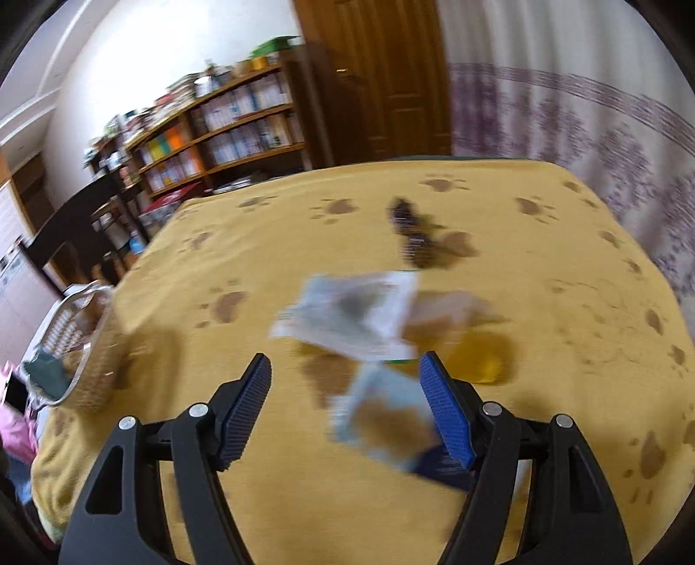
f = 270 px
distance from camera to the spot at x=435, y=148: 1.415 m
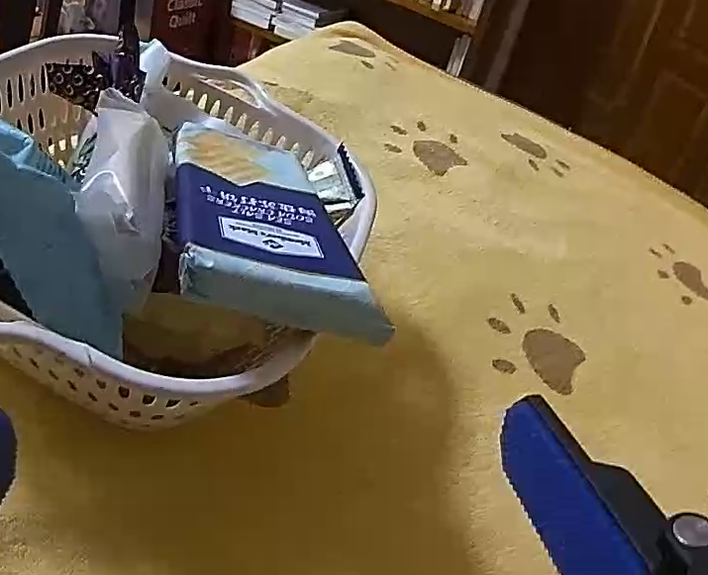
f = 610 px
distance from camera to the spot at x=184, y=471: 0.205 m
